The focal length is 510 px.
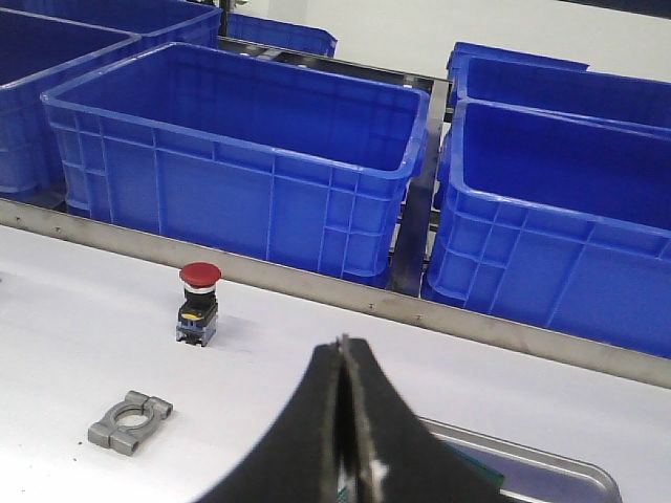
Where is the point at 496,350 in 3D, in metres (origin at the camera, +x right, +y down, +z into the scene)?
(0.186, 0.126, 0.588)

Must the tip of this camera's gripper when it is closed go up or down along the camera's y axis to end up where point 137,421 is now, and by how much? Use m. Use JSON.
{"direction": "down", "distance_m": 0.114}

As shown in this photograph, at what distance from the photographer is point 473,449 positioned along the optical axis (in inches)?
17.55

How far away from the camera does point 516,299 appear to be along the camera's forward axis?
58.0 cm

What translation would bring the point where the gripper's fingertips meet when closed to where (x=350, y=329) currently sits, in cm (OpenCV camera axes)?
(1.8, 6.9, 46.4)

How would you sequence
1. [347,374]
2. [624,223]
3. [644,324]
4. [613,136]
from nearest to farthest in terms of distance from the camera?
[347,374] → [624,223] → [644,324] → [613,136]

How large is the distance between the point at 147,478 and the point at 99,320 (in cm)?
20.7

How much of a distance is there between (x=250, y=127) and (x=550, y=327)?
554mm

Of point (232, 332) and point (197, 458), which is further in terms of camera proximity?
point (232, 332)

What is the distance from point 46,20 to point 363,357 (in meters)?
0.978

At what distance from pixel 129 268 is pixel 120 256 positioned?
0.035 meters

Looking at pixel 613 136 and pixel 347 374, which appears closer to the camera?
pixel 347 374

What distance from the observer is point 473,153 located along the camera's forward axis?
812mm

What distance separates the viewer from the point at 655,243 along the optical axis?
0.507 metres

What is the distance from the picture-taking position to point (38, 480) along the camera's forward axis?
360mm

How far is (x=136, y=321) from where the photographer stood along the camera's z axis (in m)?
0.536

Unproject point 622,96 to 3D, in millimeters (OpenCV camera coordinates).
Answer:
(557, -274, 1000)

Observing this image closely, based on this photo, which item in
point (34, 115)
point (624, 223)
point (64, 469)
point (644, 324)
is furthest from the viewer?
point (34, 115)

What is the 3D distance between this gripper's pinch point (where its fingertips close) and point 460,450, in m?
0.372

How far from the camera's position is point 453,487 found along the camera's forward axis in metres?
0.063

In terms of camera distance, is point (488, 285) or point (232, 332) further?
point (488, 285)

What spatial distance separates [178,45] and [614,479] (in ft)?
2.624

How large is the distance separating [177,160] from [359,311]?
27.3 centimetres

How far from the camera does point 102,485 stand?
1.193 feet

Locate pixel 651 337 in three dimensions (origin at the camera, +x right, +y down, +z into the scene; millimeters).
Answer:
(347, 107, 566)

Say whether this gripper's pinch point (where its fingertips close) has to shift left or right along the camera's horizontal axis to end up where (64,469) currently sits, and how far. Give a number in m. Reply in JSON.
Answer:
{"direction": "left", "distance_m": 0.193}

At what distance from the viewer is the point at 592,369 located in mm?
585
